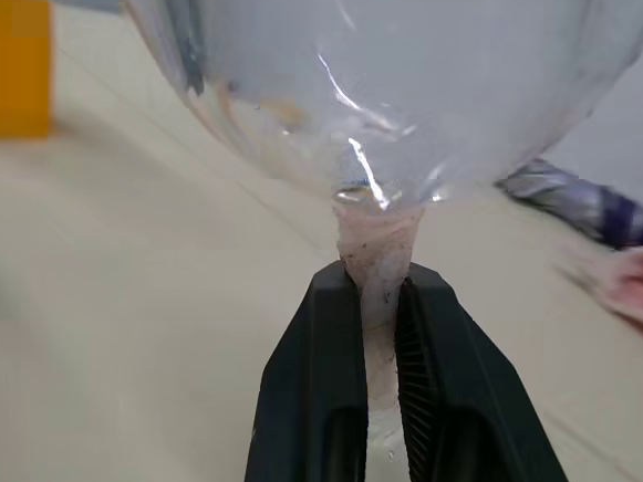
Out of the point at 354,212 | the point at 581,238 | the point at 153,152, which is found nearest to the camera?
the point at 354,212

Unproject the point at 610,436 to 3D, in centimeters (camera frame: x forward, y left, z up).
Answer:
(19.8, -13.3, -9.0)

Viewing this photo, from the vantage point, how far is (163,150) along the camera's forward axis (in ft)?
1.013

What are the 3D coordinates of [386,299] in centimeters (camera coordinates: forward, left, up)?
(8.0, -1.2, -1.1)

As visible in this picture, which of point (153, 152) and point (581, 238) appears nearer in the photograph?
point (153, 152)

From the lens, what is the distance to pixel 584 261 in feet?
1.258

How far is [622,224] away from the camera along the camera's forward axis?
0.421 m

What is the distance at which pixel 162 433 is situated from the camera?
134mm

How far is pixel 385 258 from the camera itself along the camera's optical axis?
0.247ft

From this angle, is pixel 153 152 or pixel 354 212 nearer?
pixel 354 212

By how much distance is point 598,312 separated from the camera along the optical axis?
303 millimetres

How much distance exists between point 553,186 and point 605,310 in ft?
0.620

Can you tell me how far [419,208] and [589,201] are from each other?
0.450 m

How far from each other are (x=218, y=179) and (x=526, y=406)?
26.3 cm

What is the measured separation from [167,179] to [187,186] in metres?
0.013

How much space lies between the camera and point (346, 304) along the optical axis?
0.072 meters

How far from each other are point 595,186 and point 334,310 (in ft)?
1.584

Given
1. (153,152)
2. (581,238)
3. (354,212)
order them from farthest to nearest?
(581,238), (153,152), (354,212)

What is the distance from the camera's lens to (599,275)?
326 mm

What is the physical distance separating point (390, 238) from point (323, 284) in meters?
0.014

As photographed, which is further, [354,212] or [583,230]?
[583,230]

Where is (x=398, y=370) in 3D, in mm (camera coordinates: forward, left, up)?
(79, -14, -23)

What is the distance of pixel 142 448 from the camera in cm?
13.0
